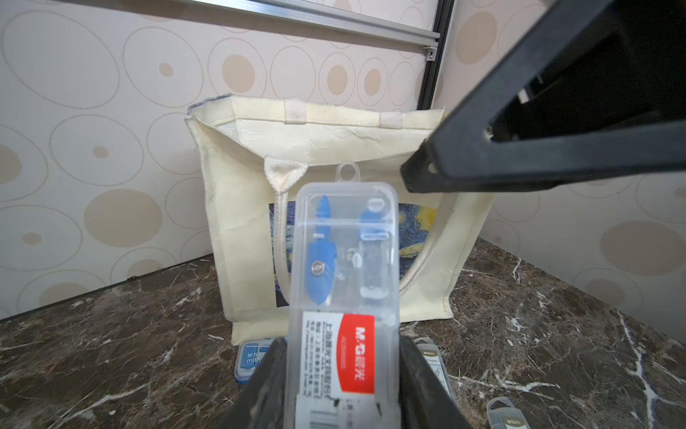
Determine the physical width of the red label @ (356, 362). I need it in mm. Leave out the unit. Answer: 13
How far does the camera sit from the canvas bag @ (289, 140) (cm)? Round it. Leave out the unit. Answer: 38
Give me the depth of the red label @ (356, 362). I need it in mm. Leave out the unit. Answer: 82
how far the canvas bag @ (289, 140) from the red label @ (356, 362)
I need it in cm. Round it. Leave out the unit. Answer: 35
